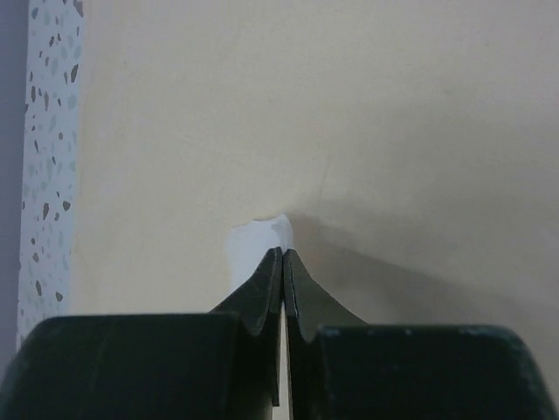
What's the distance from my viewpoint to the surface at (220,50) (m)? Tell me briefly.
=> About 0.203 metres from the camera.
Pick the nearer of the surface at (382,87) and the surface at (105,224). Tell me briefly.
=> The surface at (382,87), it seems.
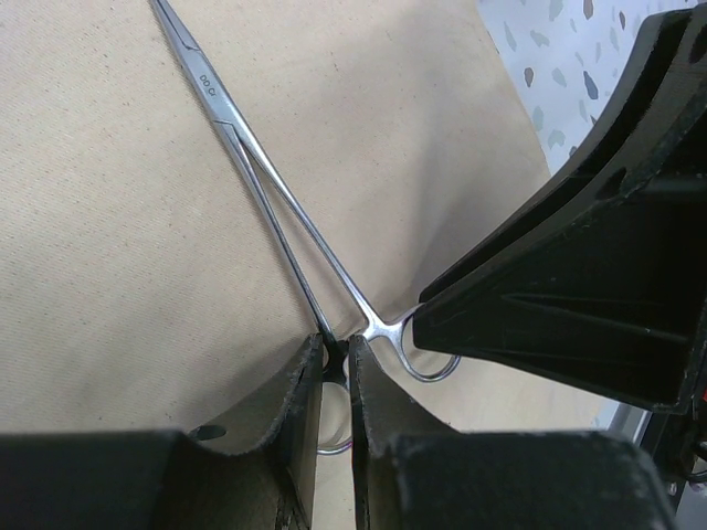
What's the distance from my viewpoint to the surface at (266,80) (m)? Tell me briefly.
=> About 0.142 metres from the camera.
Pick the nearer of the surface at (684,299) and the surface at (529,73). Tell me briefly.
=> The surface at (684,299), it seems.
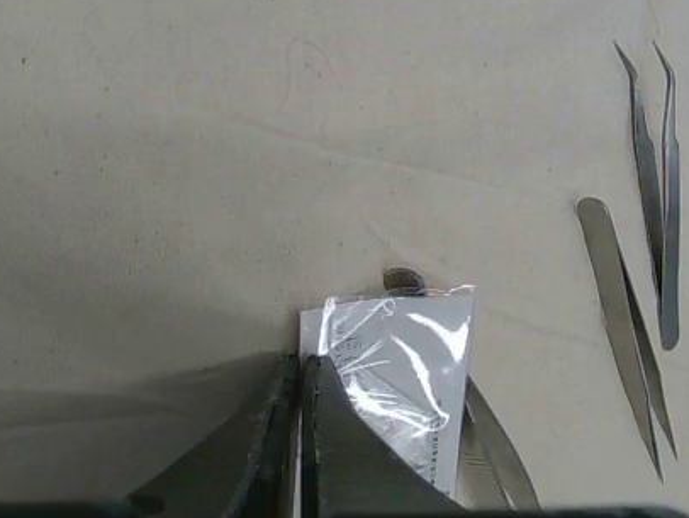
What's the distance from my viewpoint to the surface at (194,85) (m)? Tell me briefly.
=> About 0.128 metres from the camera.
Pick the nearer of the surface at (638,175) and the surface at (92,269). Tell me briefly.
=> The surface at (92,269), it seems.
